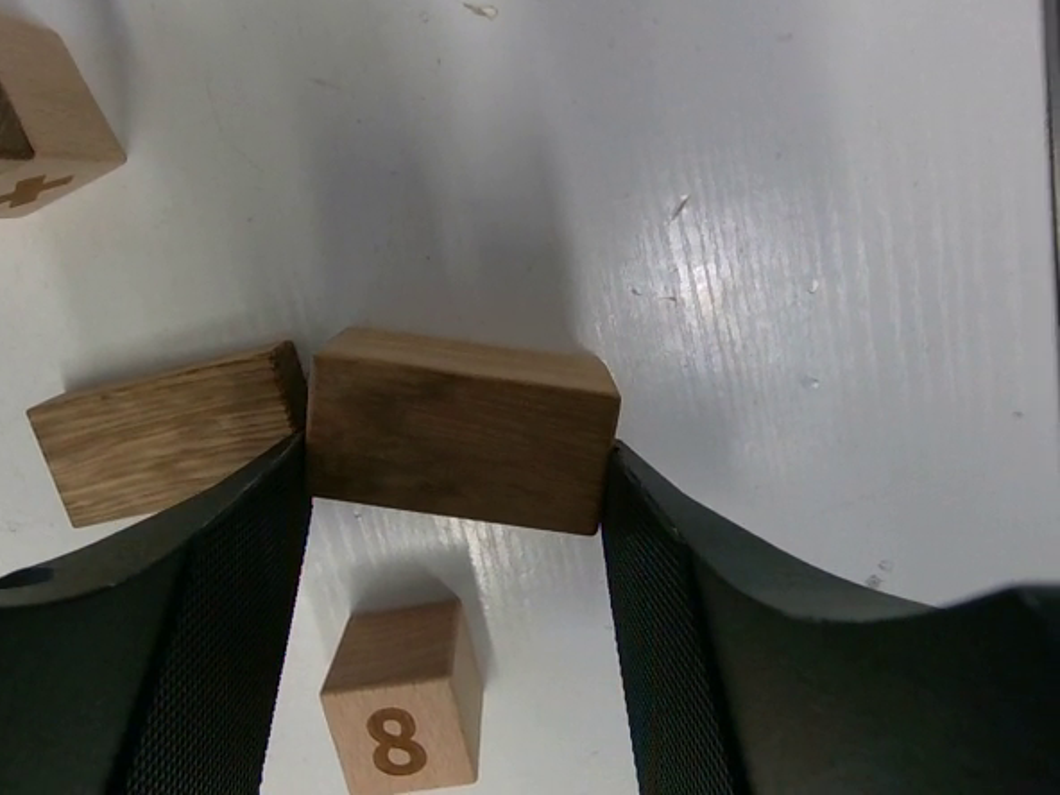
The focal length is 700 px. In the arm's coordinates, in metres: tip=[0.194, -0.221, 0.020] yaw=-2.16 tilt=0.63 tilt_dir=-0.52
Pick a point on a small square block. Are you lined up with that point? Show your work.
Small square block: at (401, 697)
Where the gripper would land if it went straight down: (456, 453)
Error right in the image ≈ -0.011 m
Error up in the image ≈ -0.052 m
Image right, in the arm's axes = (cos(yaw), sin(yaw)) = (cos(-2.16), sin(-2.16)) = (-0.556, -0.831)
Image up, in the arm's axes = (-sin(yaw), cos(yaw)) = (0.831, -0.556)
Move = error right · image right + error up · image up = -0.011 · (-0.556, -0.831) + (-0.052) · (0.831, -0.556) = (-0.037, 0.038) m
Target = tip + move = (0.194, -0.221) + (-0.037, 0.038) = (0.157, -0.183) m
Length of the move = √((-0.037)² + 0.038²) = 0.053 m
Lined up (within 0.02 m)? 0.053 ≥ 0.02, so no
